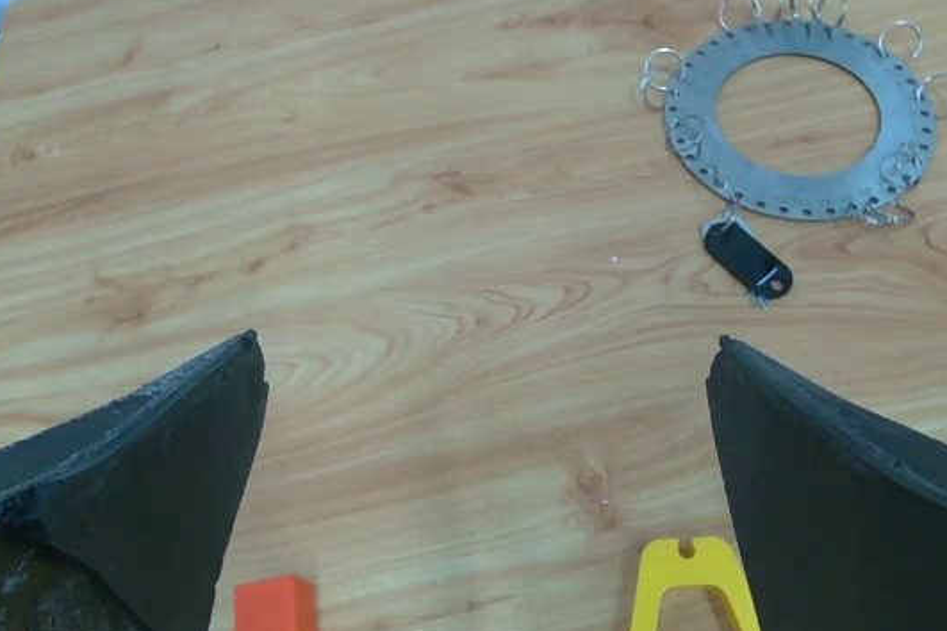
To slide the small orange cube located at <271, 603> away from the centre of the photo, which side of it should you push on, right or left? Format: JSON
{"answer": "right"}
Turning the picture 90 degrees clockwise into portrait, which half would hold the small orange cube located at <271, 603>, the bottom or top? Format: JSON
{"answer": "top"}
